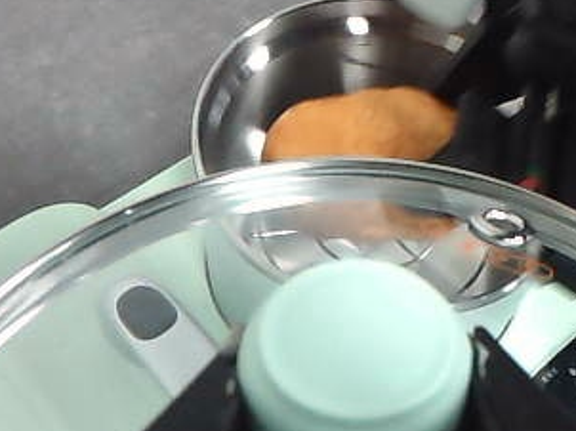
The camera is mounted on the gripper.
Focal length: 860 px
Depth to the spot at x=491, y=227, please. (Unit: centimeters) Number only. 17.7
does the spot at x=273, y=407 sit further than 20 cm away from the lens no
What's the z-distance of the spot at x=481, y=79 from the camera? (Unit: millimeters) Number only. 292
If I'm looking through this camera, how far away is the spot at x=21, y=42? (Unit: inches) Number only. 21.7
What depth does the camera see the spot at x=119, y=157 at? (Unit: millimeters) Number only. 506
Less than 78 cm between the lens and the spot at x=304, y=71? yes
